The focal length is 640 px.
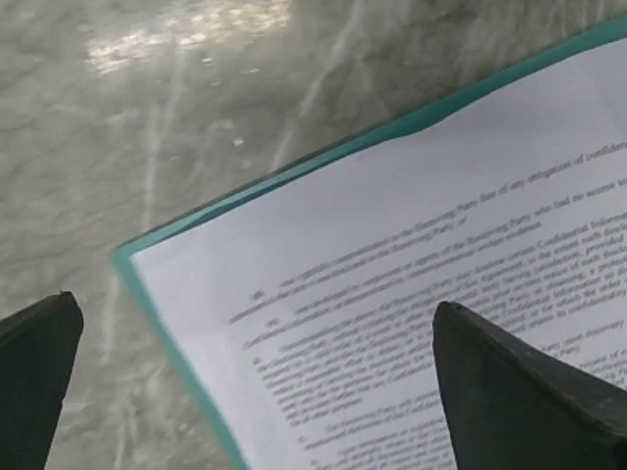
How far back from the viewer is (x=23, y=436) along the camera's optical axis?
0.116 metres

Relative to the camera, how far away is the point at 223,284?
253 millimetres

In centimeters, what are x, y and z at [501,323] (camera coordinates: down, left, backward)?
(3.5, -7.4, -25.6)

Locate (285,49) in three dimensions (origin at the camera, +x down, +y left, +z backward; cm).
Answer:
(-6.5, 1.0, -22.5)

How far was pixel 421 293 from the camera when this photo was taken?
0.253 metres

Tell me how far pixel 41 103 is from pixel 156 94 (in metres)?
0.044

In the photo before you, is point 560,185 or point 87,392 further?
point 87,392

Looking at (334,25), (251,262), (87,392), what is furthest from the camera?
(87,392)

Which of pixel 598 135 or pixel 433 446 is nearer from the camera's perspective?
pixel 598 135

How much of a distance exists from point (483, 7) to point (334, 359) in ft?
0.471

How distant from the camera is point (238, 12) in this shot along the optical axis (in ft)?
0.726

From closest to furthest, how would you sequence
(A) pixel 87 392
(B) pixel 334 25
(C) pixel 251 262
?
(B) pixel 334 25, (C) pixel 251 262, (A) pixel 87 392

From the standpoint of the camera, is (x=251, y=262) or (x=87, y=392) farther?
(x=87, y=392)

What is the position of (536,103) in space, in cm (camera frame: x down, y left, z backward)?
(-4.5, -7.7, -22.6)

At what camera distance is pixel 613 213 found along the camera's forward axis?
0.239 metres

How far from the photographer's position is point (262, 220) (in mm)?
244

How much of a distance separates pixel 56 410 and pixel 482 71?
0.174 meters

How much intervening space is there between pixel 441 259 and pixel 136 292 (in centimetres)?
12.1

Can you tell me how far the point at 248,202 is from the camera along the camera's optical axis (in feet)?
0.798

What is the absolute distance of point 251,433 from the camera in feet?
0.903

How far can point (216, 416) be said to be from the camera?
274 millimetres

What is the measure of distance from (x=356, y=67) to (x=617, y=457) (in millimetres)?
178

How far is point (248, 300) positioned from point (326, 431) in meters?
0.069
